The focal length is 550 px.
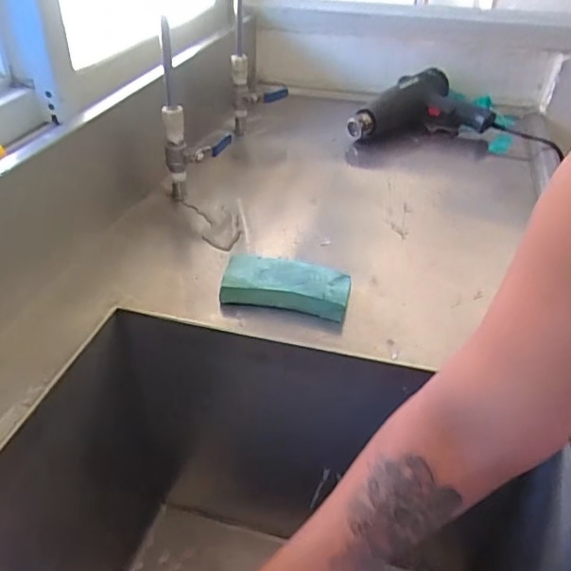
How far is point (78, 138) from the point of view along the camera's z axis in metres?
0.617

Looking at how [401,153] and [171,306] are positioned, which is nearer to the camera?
[171,306]

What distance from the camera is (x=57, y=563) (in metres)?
0.718

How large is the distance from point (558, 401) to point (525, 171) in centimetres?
63.9

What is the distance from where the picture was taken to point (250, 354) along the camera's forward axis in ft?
1.904

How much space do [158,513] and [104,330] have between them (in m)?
0.332

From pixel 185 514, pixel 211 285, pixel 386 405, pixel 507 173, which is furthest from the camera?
pixel 507 173

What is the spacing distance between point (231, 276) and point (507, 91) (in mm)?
709

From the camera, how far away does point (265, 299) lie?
589 mm

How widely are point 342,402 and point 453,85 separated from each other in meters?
0.680

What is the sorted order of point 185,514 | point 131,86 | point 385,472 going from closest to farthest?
point 385,472, point 131,86, point 185,514

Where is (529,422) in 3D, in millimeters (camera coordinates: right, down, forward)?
(159, 89, 356)

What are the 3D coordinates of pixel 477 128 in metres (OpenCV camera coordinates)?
(0.325, -0.266, 0.925)

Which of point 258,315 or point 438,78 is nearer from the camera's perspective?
point 258,315

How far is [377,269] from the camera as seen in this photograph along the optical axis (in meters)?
0.658

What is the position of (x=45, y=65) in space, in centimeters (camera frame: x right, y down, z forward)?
(-28.8, -26.4, 65.9)

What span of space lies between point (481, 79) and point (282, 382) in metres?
0.710

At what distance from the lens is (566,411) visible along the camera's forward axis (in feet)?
1.137

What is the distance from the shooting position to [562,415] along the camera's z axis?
348mm

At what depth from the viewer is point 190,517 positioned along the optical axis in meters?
0.780

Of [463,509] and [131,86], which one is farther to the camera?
[131,86]

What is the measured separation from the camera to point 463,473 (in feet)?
1.276

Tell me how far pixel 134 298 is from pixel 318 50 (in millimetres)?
670
